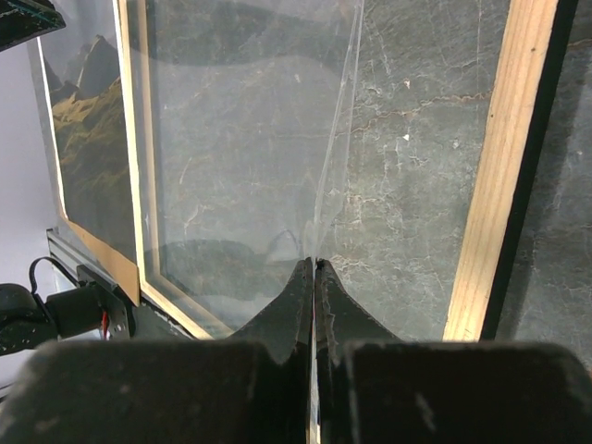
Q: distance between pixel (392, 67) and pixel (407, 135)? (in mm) 33 millimetres
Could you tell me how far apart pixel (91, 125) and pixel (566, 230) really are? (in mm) 505 millimetres
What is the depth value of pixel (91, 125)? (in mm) 491 millimetres
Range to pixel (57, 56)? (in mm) 544 millimetres
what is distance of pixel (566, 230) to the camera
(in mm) 143 millimetres
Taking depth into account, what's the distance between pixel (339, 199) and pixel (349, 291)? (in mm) 54 millimetres
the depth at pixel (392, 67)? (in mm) 184 millimetres
